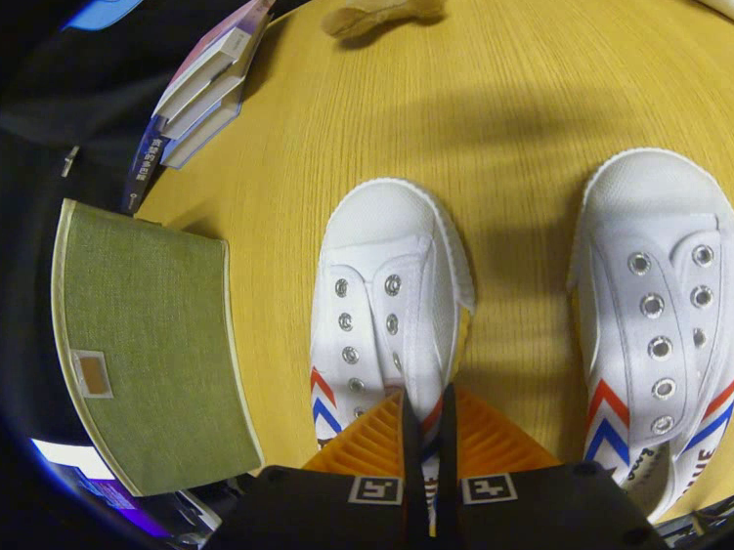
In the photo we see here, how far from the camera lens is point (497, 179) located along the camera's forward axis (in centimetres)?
15.8

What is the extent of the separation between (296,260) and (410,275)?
126mm

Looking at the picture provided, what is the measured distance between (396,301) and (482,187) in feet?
0.29

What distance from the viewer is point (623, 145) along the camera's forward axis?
0.11 m

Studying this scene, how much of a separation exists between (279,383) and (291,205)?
16.7 centimetres

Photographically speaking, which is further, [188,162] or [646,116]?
[188,162]

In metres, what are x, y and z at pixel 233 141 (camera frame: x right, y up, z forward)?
(-0.171, 0.179, 0.334)

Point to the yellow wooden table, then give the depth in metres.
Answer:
(522, 96), 0.148 metres

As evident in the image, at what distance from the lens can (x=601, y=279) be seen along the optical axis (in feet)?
0.33

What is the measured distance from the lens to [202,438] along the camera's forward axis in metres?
0.23

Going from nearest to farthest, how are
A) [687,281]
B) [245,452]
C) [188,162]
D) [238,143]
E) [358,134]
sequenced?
[687,281] < [358,134] < [245,452] < [238,143] < [188,162]

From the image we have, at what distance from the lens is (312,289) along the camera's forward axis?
231 mm

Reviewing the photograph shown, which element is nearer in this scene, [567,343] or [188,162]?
[567,343]

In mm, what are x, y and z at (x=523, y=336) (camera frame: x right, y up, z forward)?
(78, -37, 146)

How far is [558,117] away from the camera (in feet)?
0.45

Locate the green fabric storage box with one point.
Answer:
(141, 340)

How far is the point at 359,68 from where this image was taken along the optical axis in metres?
0.23

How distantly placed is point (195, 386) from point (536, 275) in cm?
28.2

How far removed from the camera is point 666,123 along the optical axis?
96 millimetres
